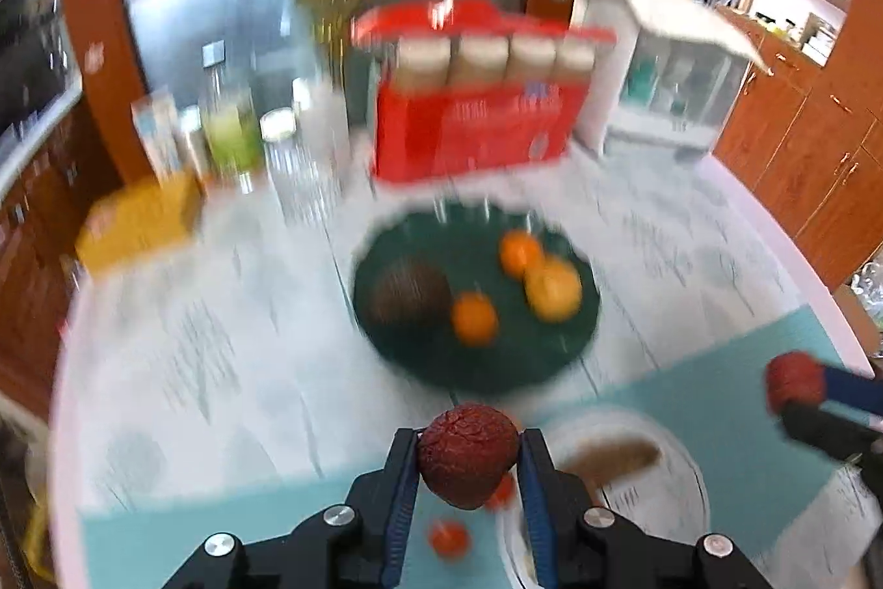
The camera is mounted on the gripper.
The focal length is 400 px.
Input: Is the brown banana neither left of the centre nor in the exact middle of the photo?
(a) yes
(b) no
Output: a
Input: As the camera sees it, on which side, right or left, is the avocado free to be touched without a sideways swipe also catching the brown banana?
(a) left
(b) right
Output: a
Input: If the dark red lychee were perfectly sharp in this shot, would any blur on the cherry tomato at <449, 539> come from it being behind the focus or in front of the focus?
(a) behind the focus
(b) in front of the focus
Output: a
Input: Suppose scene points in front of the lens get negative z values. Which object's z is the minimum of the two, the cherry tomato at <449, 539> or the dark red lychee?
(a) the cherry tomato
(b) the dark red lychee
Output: a
